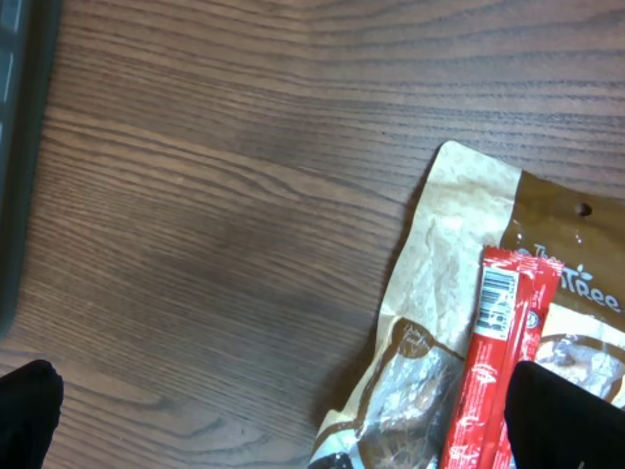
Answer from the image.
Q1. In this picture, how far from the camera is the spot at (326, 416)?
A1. 0.239 metres.

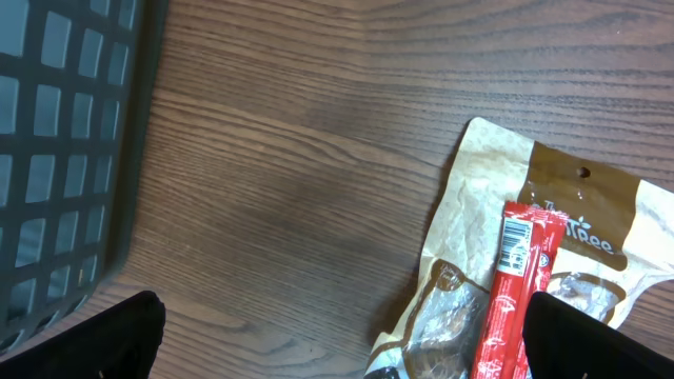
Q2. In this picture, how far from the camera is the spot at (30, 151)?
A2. 0.173 metres.

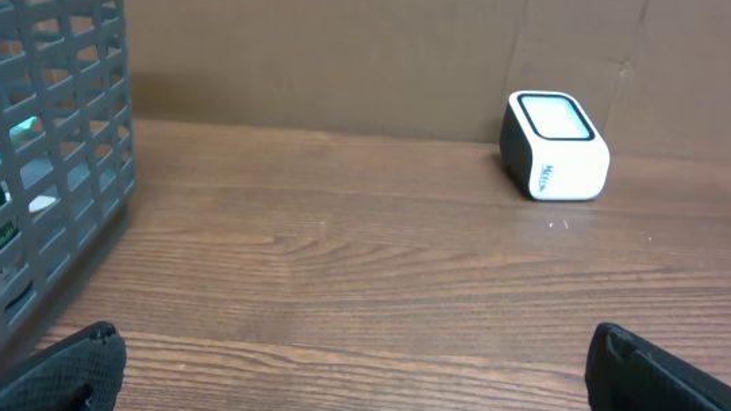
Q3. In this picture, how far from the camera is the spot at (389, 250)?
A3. 0.402 metres.

